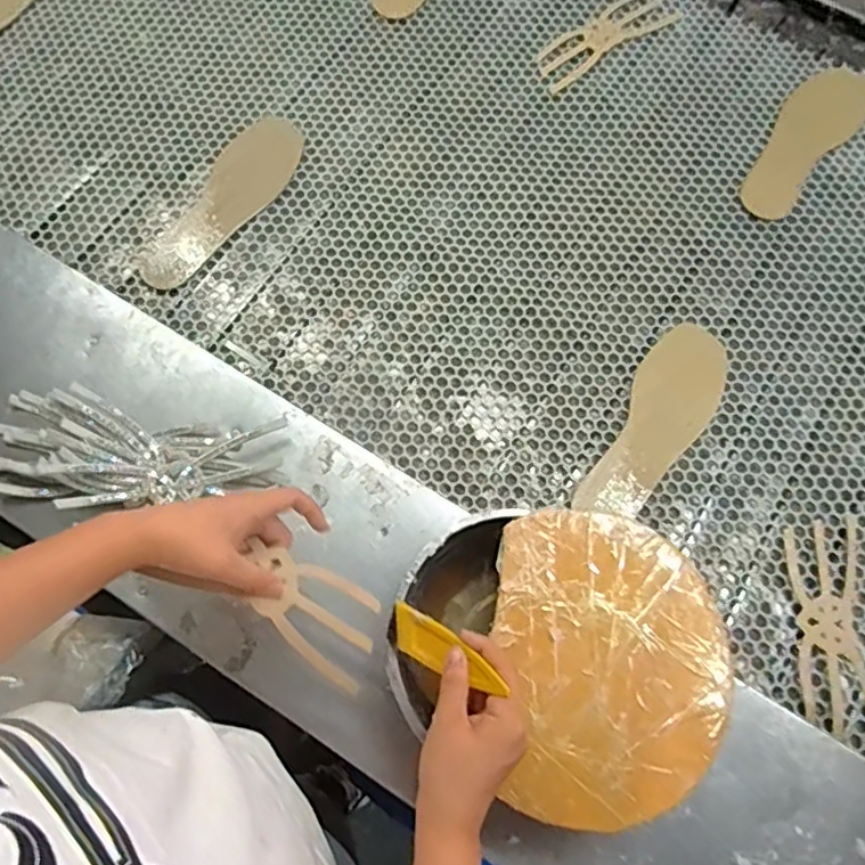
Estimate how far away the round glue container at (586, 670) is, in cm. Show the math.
Opposite edges: (493, 518), (647, 822)
Actual span ≈ 29.4 cm
Apparent span = √((647 - 493)² + (822 - 518)²) = 341 px
Focal length ≈ 670 px
Distance = focal length × actual span / apparent span = 670 × 29.4 / 341 = 57.8 cm
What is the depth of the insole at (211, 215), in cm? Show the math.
Opposite edges: (298, 128), (144, 282)
Actual span ≈ 25.6 cm
Apparent span = √((298 - 144)² + (282 - 128)²) = 218 px
Distance = focal length × actual span / apparent span = 670 × 25.6 / 218 = 78.7 cm
